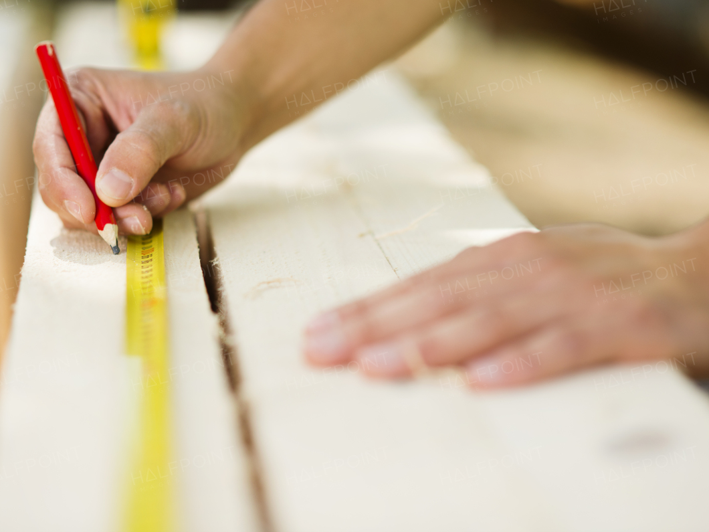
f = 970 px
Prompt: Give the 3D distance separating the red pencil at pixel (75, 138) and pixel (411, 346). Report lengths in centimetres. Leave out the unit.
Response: 18.8

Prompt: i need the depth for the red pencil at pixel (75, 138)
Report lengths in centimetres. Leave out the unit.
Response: 43.8

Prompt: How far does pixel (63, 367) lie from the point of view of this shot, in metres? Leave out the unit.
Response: 0.355

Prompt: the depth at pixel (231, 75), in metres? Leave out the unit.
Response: 0.504

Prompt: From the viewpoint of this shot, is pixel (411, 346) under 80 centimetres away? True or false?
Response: true

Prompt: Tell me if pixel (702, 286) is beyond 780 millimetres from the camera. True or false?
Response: false

